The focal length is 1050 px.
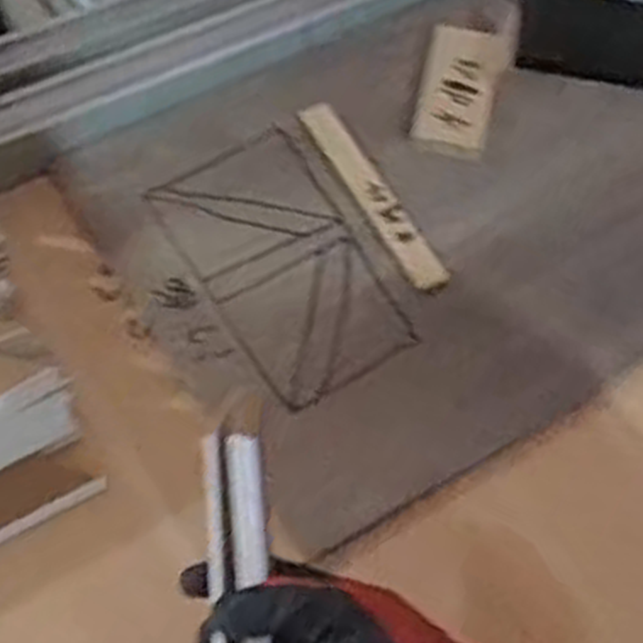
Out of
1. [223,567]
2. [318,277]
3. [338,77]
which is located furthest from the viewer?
[338,77]

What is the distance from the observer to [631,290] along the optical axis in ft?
2.426

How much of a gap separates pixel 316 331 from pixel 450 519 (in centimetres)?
15.2

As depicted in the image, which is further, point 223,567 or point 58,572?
point 58,572

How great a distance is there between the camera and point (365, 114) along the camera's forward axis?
79.1 cm

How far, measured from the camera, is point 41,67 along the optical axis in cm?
75.1

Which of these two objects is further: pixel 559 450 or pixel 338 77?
pixel 338 77

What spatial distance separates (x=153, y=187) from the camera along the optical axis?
2.541ft

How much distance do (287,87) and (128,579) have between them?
38.2 cm

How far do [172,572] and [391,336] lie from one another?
0.209 meters

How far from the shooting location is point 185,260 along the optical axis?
2.388 feet

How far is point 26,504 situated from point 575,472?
0.342m

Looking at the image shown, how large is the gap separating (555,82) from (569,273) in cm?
17.7

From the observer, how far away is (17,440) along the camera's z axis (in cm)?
62.3

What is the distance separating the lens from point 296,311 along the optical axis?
2.324 ft

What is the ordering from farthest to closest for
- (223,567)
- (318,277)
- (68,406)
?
1. (318,277)
2. (68,406)
3. (223,567)

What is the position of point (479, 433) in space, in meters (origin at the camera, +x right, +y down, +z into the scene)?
(0.100, 0.071, 0.669)

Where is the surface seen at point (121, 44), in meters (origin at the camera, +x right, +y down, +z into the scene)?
(-0.149, -0.205, 0.782)

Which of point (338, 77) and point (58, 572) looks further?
point (338, 77)

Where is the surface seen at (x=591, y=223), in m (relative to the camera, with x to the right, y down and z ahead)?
(0.193, -0.070, 0.756)

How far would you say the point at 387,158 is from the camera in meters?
0.788

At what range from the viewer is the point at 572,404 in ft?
2.250

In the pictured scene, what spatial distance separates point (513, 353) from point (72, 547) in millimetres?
309
